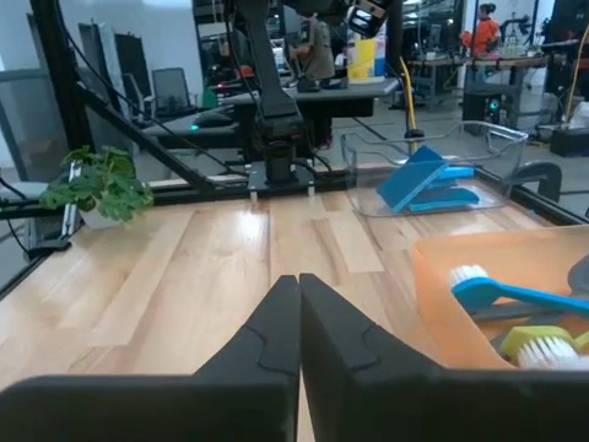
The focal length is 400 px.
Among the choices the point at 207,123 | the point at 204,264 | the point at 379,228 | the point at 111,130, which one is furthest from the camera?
the point at 207,123

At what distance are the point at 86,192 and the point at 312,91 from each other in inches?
27.15

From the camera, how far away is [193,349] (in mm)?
359

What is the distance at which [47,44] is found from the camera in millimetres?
625

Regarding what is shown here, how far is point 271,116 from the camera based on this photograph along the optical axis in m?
0.703

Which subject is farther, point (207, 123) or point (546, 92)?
point (546, 92)

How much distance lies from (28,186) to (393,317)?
41.51 inches

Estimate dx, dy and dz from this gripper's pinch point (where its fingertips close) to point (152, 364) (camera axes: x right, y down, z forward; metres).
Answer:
(-0.128, 0.108, 0.234)

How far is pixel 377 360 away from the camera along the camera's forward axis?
0.204ft

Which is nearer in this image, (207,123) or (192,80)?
(207,123)

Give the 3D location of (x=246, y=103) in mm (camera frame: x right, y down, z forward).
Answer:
(-137, -325, 1099)

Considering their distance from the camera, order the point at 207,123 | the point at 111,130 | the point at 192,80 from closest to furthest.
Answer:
the point at 111,130
the point at 207,123
the point at 192,80

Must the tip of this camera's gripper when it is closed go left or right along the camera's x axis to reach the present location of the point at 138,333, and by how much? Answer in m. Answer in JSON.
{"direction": "left", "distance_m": 0.158}

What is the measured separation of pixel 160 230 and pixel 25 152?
983 millimetres

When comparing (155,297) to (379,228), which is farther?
(379,228)

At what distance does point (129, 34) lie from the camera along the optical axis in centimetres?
550.2

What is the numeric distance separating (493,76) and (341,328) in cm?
596.7

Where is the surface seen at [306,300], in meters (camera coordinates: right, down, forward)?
(0.002, 0.017, 0.087)

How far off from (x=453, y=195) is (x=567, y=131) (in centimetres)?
401.6

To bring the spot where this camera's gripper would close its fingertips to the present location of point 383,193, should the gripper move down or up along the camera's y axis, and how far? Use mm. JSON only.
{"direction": "up", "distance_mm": 62}

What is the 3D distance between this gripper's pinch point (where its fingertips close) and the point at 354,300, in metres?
0.325

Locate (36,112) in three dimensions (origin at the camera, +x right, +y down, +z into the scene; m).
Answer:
(-0.914, -0.385, 1.327)

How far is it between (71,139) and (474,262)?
26.14 inches

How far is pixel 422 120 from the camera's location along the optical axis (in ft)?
18.117

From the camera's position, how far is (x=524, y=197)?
63.5 cm

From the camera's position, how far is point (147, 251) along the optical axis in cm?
56.4

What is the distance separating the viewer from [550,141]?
407.5 cm
